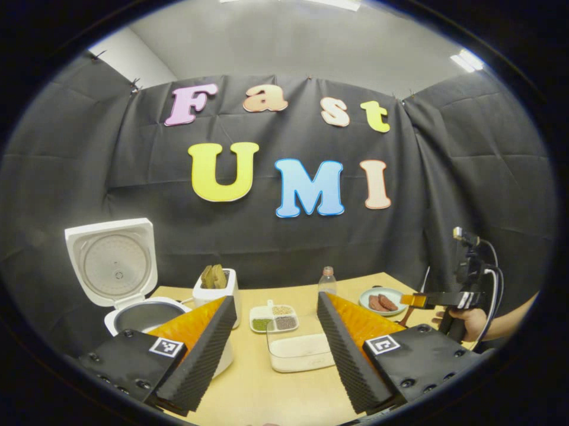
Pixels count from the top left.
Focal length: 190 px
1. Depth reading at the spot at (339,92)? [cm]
94.3
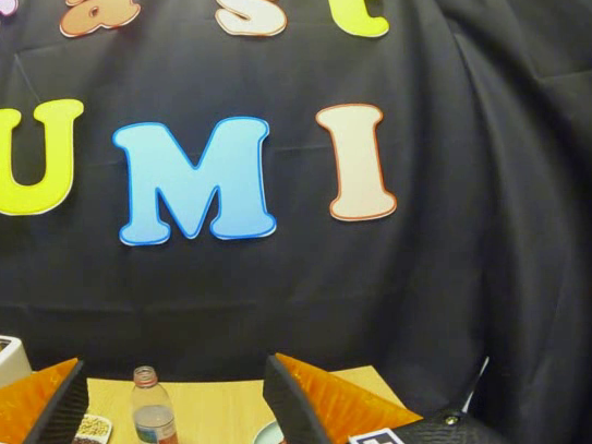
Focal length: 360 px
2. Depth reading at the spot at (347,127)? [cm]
80.6
